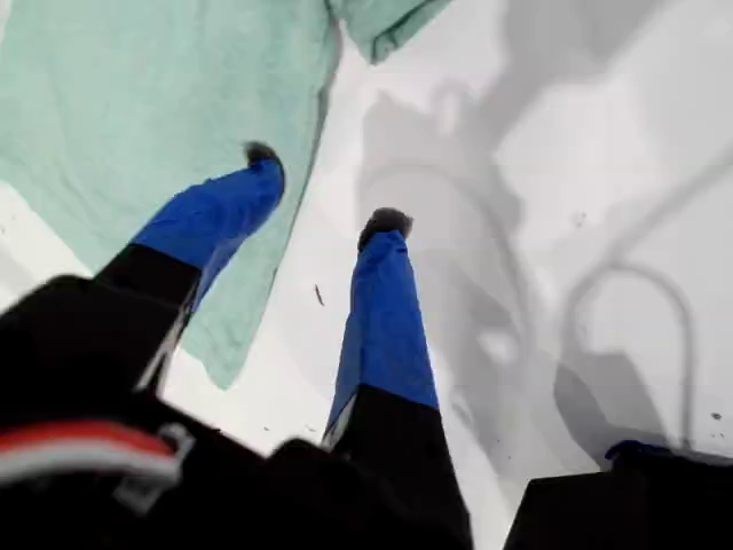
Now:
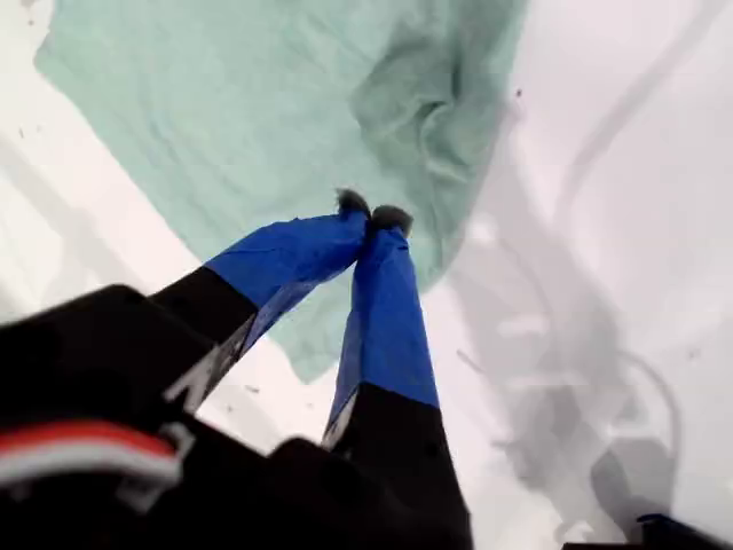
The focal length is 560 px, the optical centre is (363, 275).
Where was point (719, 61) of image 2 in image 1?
out of view
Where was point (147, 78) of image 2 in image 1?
[39, 180]
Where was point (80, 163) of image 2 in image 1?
[15, 281]
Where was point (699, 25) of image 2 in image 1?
out of view
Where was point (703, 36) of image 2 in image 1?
out of view
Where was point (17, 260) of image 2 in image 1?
out of view
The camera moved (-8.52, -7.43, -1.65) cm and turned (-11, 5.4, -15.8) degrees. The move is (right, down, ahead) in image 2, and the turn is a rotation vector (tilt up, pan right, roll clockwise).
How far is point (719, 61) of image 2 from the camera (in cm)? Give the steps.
Same point in image 1: out of view, so can't triangulate
Depth ≈ 23.2 cm
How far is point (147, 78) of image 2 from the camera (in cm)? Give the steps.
Same point in image 1: (39, 180)
Lens distortion: small
With the camera's turn undone = (39, 180) rotated by (11, -5.4, 15.8) degrees = (-2, -51)
Parallax in x = -2 − 147 = -149 px
Pixels from centre = -2 − 363 = -365 px
Depth = (focal length × move right − pixels from centre × move ahead) ÷ parallax = (560 × (-8.52) − (-365) × (-1.65)) ÷ (-149) = (-4771.2 − 602.25) ÷ (-149) = -5373.45 ÷ (-149) = 36.1 cm
